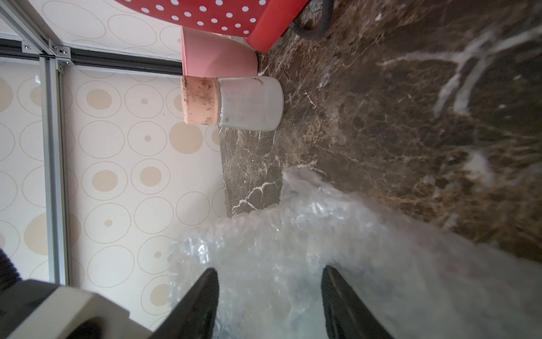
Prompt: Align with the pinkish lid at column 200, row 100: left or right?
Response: left

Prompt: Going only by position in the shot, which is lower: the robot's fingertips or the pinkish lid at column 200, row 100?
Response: the robot's fingertips

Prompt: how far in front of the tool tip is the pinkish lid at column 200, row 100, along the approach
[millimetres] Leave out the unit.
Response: 142

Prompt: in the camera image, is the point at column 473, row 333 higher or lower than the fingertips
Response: lower

